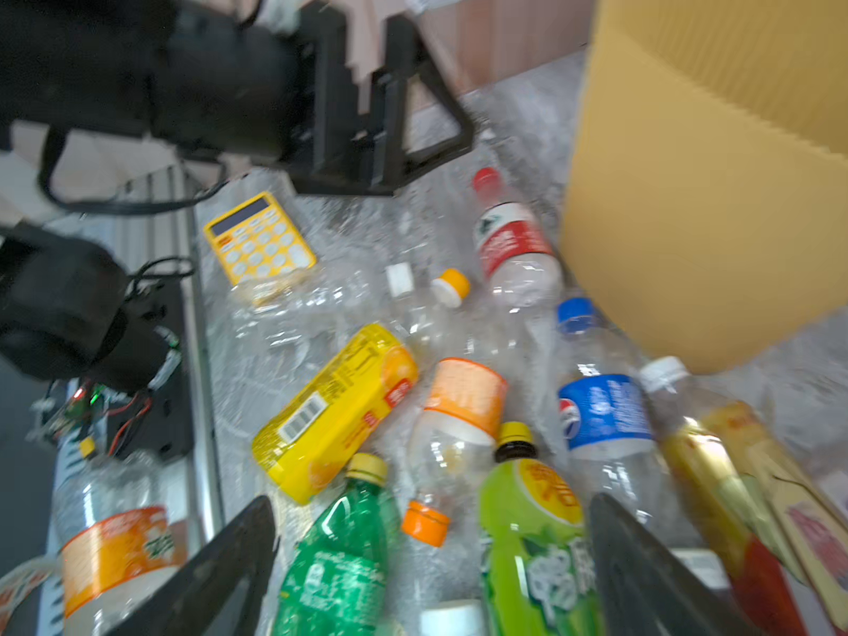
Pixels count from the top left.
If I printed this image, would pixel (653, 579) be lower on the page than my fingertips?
Yes.
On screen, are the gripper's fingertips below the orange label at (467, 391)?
Yes.
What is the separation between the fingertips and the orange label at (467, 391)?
Approximately 0.159 m.
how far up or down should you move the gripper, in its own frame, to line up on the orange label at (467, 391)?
Down: 0.073 m.
